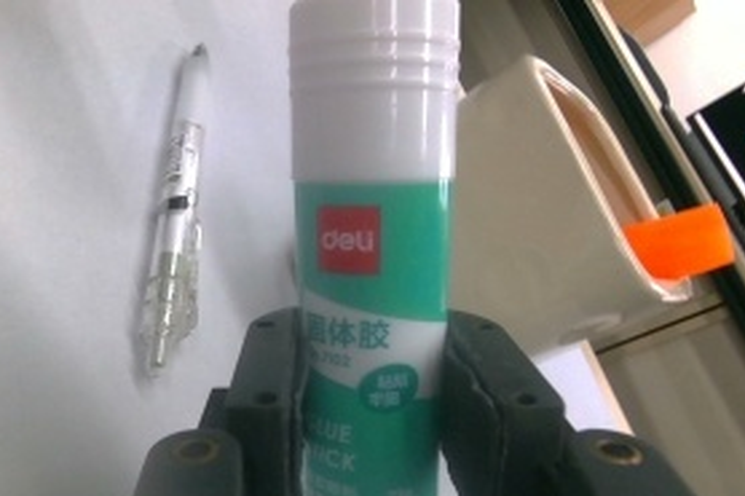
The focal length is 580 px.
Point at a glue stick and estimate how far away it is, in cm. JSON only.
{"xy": [373, 46], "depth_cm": 7.8}
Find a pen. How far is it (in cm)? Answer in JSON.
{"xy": [172, 274], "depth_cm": 17.1}
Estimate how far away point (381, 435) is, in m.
0.091
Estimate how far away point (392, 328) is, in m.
0.088
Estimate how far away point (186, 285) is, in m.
0.173
